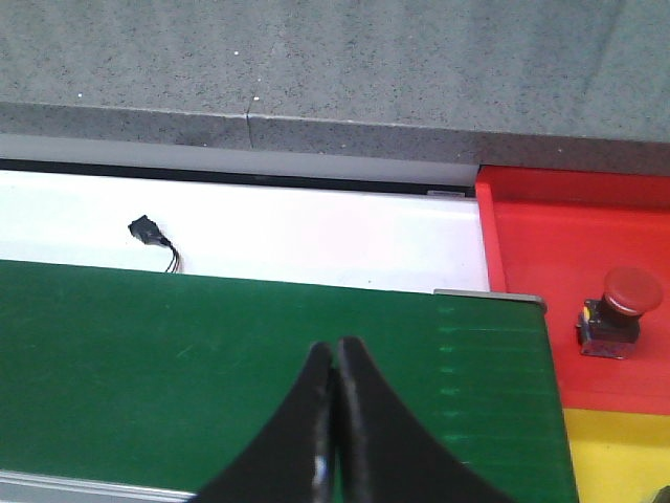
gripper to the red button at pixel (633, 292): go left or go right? right
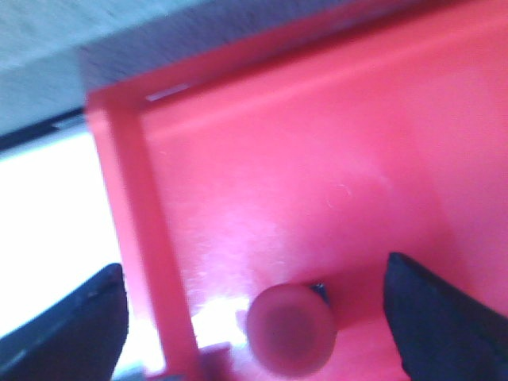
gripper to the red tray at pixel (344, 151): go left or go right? right
